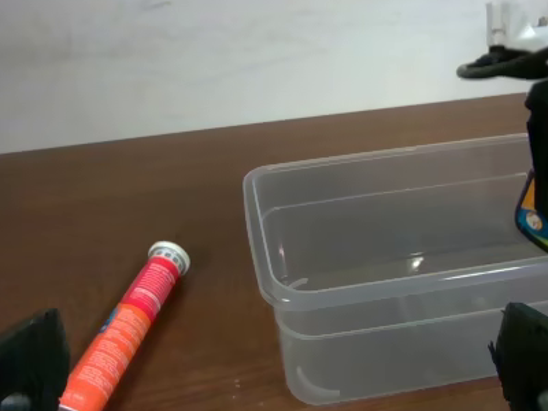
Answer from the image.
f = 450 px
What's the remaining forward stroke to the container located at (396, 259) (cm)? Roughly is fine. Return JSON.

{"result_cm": 23}

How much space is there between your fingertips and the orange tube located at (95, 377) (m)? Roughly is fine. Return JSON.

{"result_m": 0.22}

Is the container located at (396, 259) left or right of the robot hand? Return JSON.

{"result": "right"}

